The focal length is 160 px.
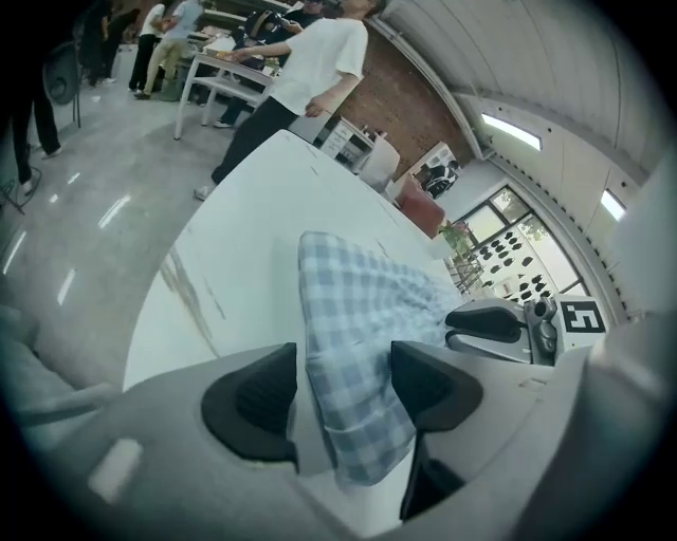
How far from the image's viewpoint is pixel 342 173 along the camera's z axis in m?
0.35

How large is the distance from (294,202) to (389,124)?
3.95 metres

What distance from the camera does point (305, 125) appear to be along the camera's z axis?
2222 millimetres

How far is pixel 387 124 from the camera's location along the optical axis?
2.65 metres

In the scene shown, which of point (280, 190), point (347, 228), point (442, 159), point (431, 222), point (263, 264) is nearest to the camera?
point (263, 264)

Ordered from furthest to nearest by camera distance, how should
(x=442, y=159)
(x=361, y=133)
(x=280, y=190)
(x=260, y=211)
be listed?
1. (x=442, y=159)
2. (x=361, y=133)
3. (x=280, y=190)
4. (x=260, y=211)

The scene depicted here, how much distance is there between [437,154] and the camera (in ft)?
9.66

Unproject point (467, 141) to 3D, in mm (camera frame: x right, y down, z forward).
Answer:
(3088, -3065, 2721)

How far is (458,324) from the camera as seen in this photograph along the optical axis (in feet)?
0.58

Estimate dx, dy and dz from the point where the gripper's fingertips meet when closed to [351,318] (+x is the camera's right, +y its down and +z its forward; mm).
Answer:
(0, -9, 18)

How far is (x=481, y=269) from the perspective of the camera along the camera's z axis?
263.5 centimetres

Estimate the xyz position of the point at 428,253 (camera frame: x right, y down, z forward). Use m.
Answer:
(0.286, -0.038, 0.487)

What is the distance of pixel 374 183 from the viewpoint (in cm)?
125.8

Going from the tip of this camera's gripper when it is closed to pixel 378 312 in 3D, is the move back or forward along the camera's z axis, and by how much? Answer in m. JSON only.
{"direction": "forward", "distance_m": 0.030}

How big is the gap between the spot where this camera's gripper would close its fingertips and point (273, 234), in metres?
0.11

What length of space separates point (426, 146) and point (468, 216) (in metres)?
1.99

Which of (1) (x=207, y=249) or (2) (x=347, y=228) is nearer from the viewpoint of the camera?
(1) (x=207, y=249)

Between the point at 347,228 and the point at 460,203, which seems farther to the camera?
the point at 460,203

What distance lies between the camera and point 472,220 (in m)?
3.21

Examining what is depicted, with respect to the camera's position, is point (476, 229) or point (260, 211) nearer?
point (260, 211)

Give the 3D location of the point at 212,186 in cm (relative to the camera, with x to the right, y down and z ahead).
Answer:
(-96.4, -58.3, 92.2)

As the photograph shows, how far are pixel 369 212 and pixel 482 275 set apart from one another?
3784 millimetres

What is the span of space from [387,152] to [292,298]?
4.520 ft

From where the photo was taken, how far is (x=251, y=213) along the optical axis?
13.5 centimetres

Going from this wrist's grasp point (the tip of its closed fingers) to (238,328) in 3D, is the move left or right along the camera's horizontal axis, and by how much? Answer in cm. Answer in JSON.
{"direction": "left", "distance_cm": 7.1}

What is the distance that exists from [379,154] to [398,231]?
96.8 centimetres

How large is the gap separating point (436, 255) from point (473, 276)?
3.21 meters
